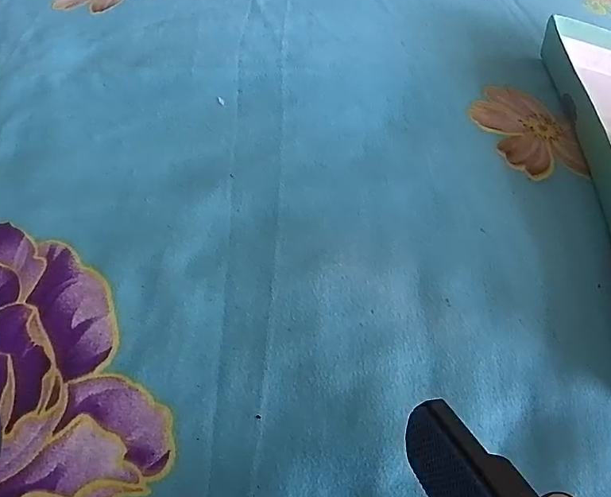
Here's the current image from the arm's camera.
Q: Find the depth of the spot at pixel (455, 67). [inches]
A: 10.3 in.
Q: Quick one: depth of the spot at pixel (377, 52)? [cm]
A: 26.3 cm.
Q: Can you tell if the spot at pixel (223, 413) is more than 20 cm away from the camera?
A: No.
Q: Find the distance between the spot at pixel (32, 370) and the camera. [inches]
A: 5.5 in.
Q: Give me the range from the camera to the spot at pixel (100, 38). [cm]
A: 27.1 cm.
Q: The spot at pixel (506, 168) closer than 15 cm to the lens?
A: No.
